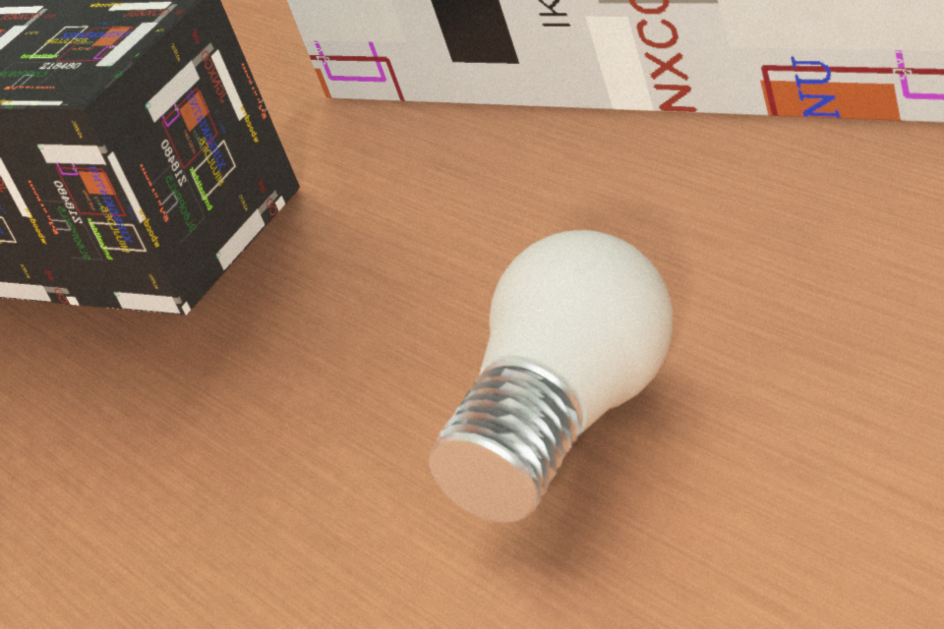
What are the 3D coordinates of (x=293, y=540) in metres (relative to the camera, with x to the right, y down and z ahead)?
(-0.041, 0.052, 0.405)

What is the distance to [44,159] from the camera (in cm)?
48.0

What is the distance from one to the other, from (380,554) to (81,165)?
0.495 ft

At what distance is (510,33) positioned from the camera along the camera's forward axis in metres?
0.518

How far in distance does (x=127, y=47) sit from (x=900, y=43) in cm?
20.6

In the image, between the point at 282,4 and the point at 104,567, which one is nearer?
the point at 104,567

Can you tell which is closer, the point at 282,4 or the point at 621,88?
the point at 621,88

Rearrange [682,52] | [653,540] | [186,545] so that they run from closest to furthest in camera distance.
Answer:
[653,540] → [186,545] → [682,52]

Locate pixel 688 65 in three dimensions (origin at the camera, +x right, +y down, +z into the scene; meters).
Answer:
(0.061, -0.070, 0.491)

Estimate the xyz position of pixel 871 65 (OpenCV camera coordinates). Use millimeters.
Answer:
(105, -65, 460)

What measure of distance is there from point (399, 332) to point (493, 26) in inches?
4.40

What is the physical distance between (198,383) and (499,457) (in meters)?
0.134

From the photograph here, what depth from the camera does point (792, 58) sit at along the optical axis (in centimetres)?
47.2

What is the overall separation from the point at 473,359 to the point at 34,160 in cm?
13.9

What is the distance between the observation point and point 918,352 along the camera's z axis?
15.43 inches

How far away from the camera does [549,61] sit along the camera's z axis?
20.38 inches

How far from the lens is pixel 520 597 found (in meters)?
0.368

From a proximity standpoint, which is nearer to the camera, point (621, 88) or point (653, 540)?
point (653, 540)

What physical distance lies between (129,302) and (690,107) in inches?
6.71

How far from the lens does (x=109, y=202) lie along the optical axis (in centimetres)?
47.9

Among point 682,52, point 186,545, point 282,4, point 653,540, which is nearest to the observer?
point 653,540

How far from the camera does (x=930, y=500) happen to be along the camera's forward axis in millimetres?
355

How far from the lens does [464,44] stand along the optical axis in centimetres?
53.1
